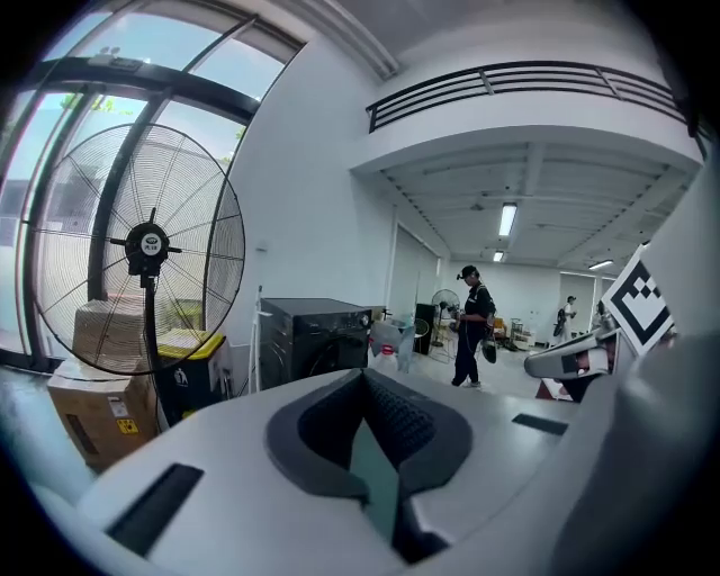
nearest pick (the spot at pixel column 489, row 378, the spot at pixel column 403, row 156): the spot at pixel column 403, row 156
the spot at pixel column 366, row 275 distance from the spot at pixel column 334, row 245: 0.66m
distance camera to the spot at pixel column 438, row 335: 4.14m
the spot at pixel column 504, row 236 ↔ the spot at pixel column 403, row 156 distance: 3.48m
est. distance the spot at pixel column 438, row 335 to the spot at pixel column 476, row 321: 2.67m
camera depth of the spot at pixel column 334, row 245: 1.80m
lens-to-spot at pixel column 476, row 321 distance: 1.71m
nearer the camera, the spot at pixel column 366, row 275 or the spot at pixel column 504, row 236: the spot at pixel column 366, row 275
